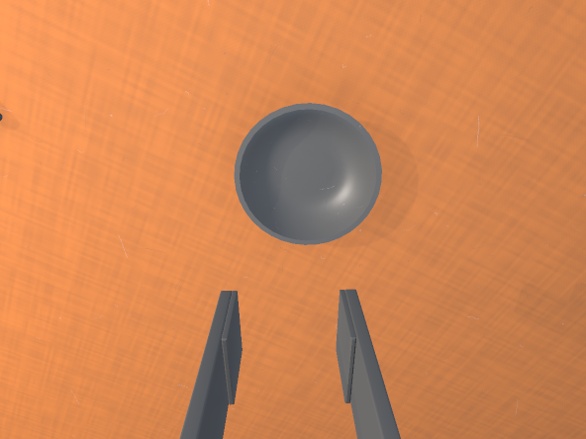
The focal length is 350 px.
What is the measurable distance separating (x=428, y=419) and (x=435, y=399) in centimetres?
2.4

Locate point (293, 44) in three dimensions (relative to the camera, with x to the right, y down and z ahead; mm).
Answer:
(0, -93, 188)

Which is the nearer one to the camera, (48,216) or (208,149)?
(208,149)

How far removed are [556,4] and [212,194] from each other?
209 mm

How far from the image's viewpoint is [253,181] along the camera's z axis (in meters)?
0.21

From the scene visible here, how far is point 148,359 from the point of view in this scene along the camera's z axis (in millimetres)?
284

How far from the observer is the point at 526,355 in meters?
0.27

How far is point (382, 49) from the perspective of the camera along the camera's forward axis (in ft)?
0.62

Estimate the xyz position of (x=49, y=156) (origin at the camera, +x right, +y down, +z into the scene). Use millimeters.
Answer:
(-151, -39, 217)

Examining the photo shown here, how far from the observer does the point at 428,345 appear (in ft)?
0.88

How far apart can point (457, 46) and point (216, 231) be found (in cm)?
17.6

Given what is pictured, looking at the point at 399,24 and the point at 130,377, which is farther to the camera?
the point at 130,377

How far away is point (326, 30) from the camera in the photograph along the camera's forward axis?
185 millimetres

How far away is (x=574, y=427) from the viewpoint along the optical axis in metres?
0.30

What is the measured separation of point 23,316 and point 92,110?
17.9cm

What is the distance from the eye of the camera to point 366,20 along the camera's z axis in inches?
7.18

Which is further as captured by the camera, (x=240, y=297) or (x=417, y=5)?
(x=240, y=297)

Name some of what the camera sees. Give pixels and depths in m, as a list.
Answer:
- bowl (308, 174): 0.213 m
